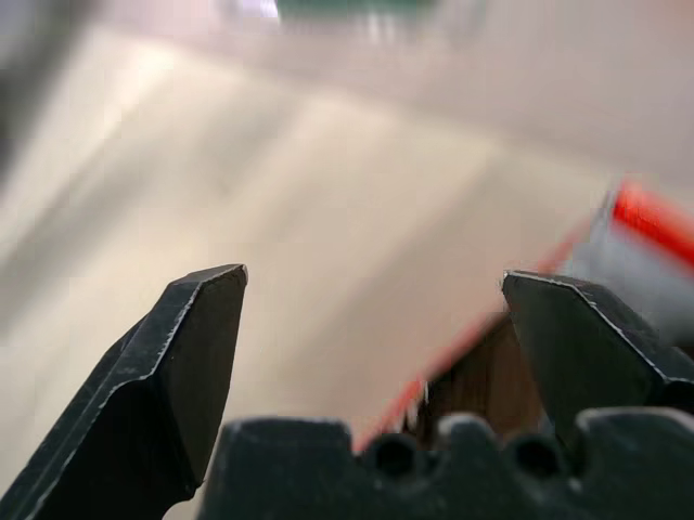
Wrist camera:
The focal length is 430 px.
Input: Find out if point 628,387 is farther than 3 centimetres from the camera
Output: yes
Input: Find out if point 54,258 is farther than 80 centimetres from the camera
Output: no
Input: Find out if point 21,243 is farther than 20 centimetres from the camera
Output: yes
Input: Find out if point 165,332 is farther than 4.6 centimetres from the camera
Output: yes
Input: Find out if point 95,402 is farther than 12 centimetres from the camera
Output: no
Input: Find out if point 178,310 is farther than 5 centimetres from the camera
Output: yes
